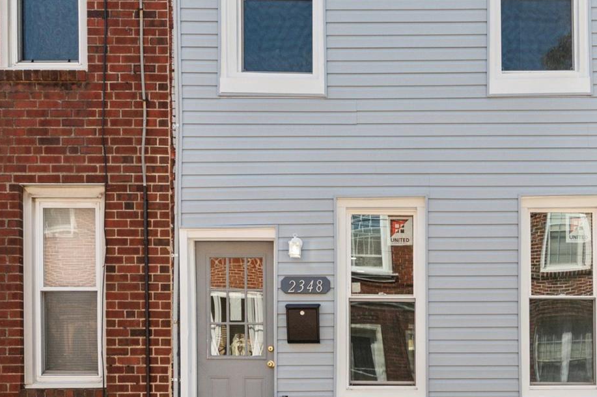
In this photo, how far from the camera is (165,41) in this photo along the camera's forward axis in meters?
7.96

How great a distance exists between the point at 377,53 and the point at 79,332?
12.9 ft

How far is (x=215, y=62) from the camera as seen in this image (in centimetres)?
785

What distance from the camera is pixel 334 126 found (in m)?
7.68

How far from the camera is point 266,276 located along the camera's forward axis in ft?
26.1

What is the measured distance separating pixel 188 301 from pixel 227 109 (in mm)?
1831

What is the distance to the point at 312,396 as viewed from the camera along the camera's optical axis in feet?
25.3

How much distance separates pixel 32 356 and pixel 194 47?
331 cm

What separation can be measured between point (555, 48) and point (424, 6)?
132cm

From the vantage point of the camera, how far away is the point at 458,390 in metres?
7.53

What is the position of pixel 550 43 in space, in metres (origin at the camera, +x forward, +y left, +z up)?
(7.54, -2.41, 1.48)

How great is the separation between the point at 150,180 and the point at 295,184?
1.37 meters

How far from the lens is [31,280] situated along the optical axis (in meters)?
8.31

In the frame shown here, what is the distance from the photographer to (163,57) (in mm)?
7971

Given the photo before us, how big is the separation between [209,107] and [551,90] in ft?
10.6

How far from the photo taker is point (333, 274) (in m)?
7.71

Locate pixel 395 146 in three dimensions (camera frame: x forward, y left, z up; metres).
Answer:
(7.60, -0.91, 0.49)

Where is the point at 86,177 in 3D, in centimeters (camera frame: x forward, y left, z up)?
(806, 196, 21)
